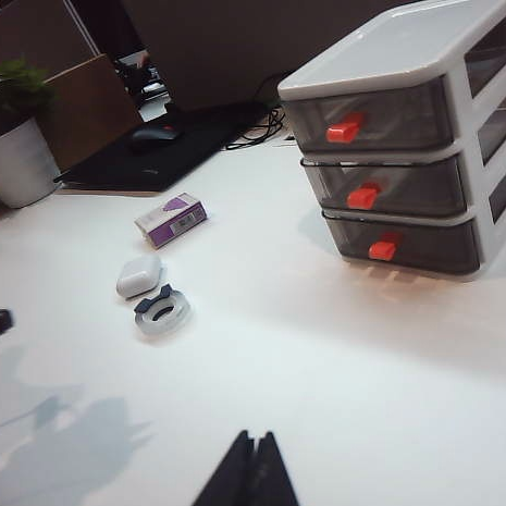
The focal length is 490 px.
How far ahead, along the approach direction, is the red-orange handle from the gripper fingers (millimeters)?
=> 259
left/right distance from the fingertips to the red-orange handle
(in millimeters) Positive means right.
=> +44
